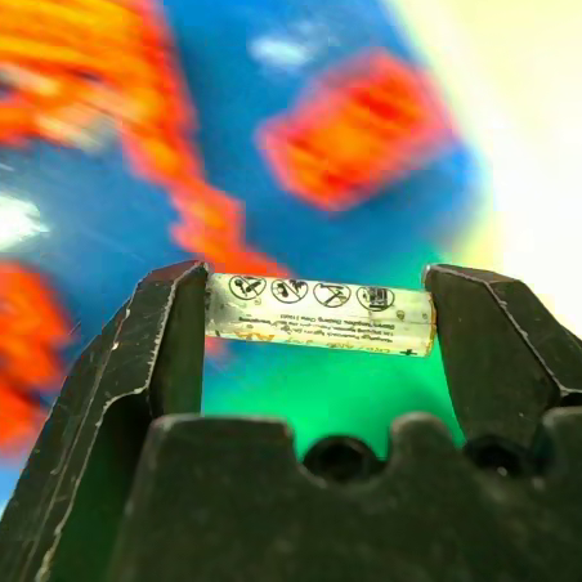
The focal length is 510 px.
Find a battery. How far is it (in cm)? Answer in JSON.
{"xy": [319, 316], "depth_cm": 10.4}
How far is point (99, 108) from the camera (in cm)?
20.3
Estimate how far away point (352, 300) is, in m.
0.10
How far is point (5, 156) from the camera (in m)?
0.20
